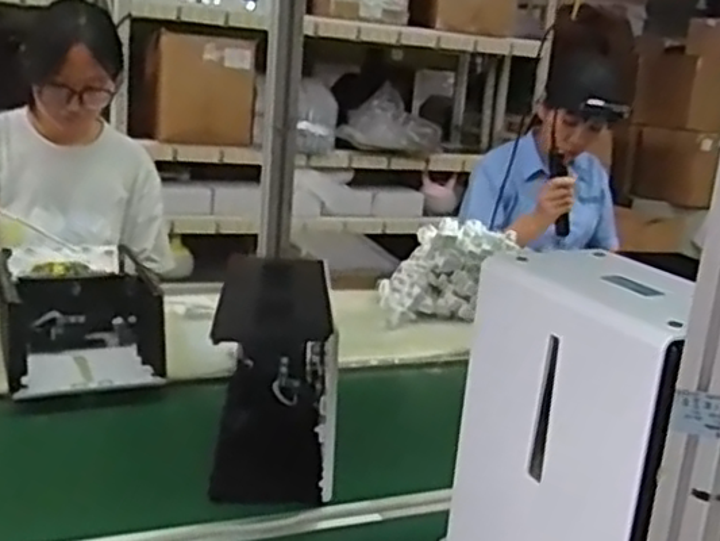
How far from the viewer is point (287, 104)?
1.240 metres

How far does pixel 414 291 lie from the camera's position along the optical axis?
5.418 feet

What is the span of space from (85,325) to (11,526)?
1.131 feet

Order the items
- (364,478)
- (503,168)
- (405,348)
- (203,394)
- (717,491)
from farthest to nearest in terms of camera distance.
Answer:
(503,168)
(405,348)
(203,394)
(364,478)
(717,491)

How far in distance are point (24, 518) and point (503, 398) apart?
72.5 centimetres

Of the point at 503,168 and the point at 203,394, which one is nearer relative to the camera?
the point at 203,394

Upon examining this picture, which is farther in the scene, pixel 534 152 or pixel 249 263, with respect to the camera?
pixel 534 152

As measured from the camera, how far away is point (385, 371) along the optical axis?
54.02 inches

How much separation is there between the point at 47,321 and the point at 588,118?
4.216ft

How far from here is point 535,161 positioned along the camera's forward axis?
208.3 cm

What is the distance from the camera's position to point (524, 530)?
0.661 metres

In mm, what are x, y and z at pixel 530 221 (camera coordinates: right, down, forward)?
(384, -111, 1889)

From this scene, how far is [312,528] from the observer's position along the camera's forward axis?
91.7 centimetres

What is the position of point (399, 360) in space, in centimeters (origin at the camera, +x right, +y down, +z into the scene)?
(6.6, 15.1, 141.3)

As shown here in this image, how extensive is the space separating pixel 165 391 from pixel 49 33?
0.729 metres

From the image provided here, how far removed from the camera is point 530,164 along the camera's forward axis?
82.46 inches

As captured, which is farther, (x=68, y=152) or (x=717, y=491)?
(x=68, y=152)

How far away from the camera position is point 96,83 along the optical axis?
1.565 meters

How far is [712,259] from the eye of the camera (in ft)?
1.496

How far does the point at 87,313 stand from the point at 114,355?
78 millimetres

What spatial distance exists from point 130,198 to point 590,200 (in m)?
1.145

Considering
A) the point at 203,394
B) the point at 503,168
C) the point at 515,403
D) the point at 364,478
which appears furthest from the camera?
the point at 503,168

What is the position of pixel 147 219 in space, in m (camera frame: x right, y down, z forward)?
(-0.455, -0.109, 1.831)
